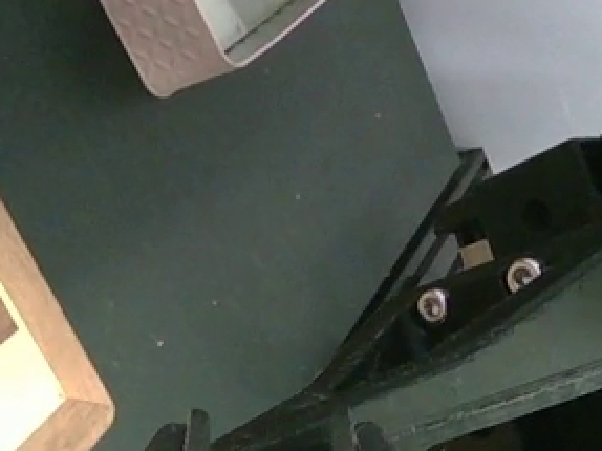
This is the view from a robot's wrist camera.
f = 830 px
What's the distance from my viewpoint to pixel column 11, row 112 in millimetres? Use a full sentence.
Measured from the camera, pixel column 11, row 112 is 335 mm away.
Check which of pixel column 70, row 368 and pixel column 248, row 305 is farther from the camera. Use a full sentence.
In this photo, of pixel column 70, row 368 and pixel column 248, row 305, the more distant one is pixel column 248, row 305.
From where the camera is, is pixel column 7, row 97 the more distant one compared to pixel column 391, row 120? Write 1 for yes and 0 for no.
0
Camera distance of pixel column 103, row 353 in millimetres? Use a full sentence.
The estimated depth of pixel column 103, row 353 from the camera is 356 mm.
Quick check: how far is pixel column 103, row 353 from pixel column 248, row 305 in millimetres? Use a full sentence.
Going straight from pixel column 103, row 353 to pixel column 248, row 305 covers 108 mm.
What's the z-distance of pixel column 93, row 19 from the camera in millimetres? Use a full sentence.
In this image, the depth of pixel column 93, row 19 is roughly 384 mm.
